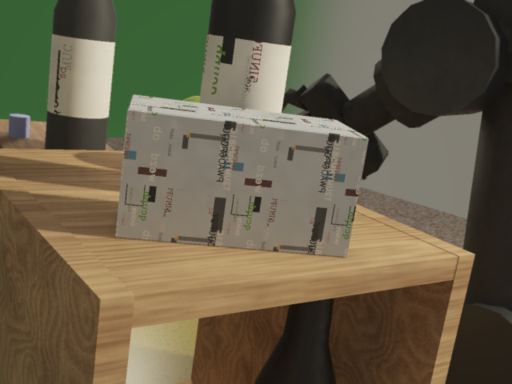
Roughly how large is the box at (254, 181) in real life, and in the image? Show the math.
Real size ≈ 13.4 cm
Edges: (123, 165), (357, 195)
Apparent size = √((357 - 123)² + (195 - 165)²) = 236 px
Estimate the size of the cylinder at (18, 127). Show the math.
Real size ≈ 2.4 cm
Edges: (18, 137), (19, 114)
Apparent size = √((19 - 18)² + (137 - 114)²) = 23 px
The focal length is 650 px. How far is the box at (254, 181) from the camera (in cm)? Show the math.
Distance from the camera = focal length × real size / apparent size = 650 × 13.4 / 236 = 36.9 cm
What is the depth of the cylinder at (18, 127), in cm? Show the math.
Distance from the camera = focal length × real size / apparent size = 650 × 2.4 / 23 = 67.8 cm
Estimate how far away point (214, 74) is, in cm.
44.8
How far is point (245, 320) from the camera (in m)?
0.624
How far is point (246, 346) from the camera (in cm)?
62.3
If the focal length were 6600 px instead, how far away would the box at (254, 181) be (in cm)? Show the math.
Distance from the camera = focal length × real size / apparent size = 6600 × 13.4 / 236 = 374.7 cm
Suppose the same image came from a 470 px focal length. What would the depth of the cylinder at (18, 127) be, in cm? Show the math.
Distance from the camera = focal length × real size / apparent size = 470 × 2.4 / 23 = 49.0 cm
